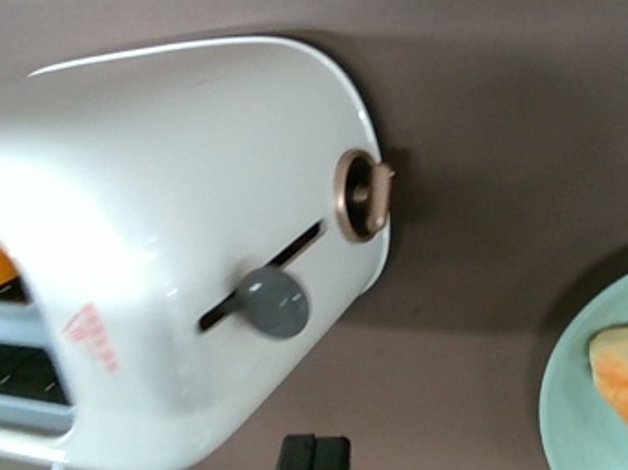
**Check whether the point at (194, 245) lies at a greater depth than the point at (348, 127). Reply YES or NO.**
NO.

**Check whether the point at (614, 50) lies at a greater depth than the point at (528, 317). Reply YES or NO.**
NO.

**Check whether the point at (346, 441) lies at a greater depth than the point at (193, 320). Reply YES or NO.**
NO.

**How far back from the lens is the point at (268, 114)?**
26.3 centimeters.

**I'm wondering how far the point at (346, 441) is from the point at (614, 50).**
19.6 centimeters.

